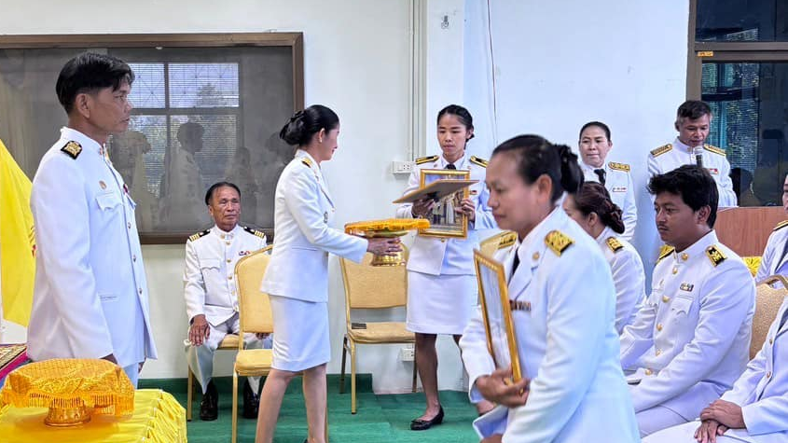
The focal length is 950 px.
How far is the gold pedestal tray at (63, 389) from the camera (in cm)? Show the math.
Edge pixels: (8, 389), (135, 389)
True span ≈ 29.9 cm
Apparent span = 135 - 8 = 127 px
Depth = focal length * true span / apparent span = 950 * 29.9 / 127 = 223.7 cm
